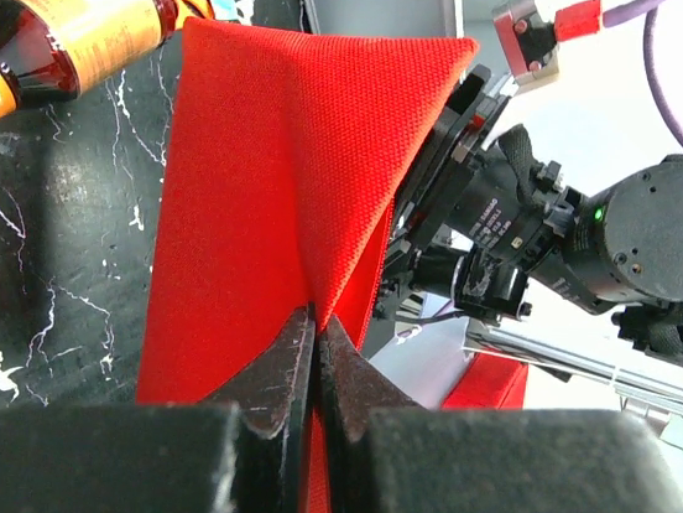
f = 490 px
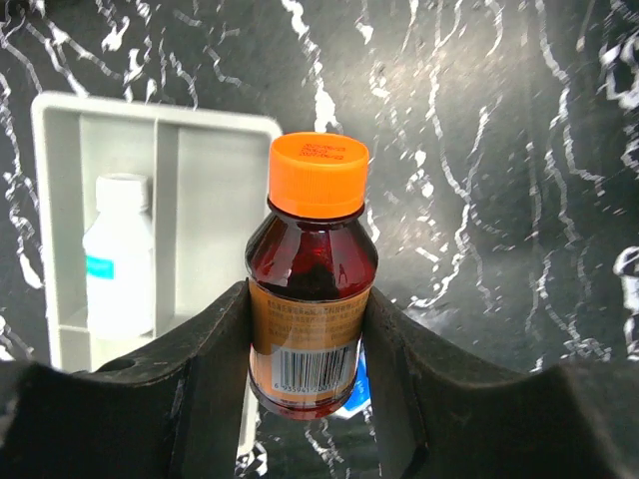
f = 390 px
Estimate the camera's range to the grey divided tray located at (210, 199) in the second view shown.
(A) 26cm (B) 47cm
A
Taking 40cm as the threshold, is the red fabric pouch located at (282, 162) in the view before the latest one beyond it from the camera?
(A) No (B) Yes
A
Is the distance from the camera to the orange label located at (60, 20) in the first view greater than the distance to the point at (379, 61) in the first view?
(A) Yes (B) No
A
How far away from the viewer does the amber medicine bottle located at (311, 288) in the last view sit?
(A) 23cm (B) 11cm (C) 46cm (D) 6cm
B
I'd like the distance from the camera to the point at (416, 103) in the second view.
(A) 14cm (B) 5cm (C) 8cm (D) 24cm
D
